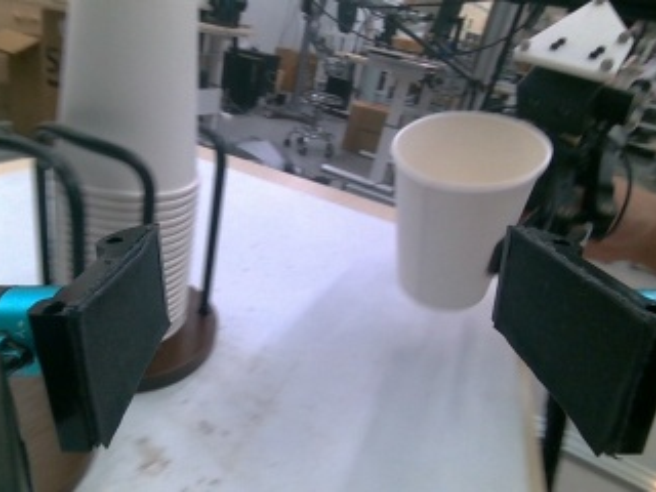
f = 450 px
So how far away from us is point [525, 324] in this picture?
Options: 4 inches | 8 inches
4 inches
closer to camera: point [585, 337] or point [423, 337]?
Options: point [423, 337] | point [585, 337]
point [585, 337]
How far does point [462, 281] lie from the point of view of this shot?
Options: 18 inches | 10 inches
10 inches
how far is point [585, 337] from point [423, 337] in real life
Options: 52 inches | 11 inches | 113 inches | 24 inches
11 inches
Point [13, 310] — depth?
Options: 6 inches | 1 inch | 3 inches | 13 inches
3 inches
